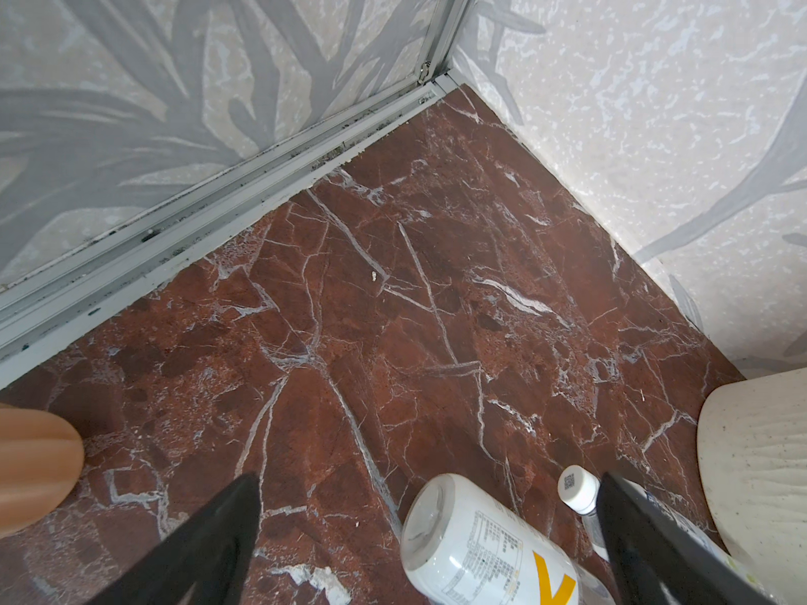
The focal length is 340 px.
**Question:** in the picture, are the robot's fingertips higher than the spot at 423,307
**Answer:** no

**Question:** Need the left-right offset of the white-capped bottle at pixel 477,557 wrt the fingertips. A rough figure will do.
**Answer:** 3 cm to the right

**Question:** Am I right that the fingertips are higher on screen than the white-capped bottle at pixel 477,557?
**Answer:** yes

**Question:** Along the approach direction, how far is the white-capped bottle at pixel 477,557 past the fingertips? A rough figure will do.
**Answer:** roughly 6 cm

